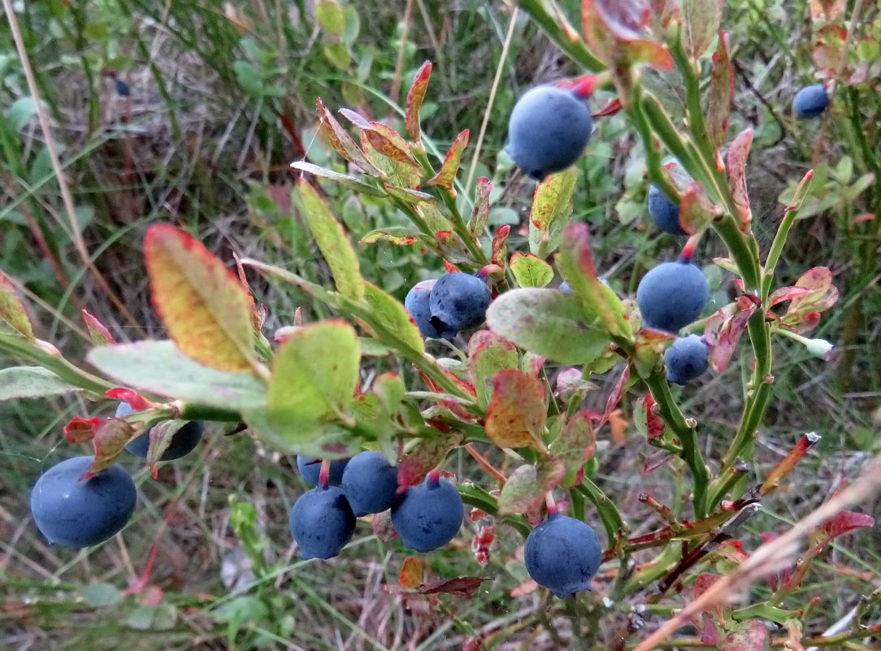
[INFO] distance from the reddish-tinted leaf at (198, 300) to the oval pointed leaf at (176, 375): 0.7 centimetres
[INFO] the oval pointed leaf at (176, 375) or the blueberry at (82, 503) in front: the oval pointed leaf
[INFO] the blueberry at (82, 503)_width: 0.9 centimetres
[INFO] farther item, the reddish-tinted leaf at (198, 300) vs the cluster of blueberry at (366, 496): the cluster of blueberry
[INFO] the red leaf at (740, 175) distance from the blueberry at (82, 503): 7.3 centimetres
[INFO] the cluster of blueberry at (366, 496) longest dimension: 1.7 centimetres
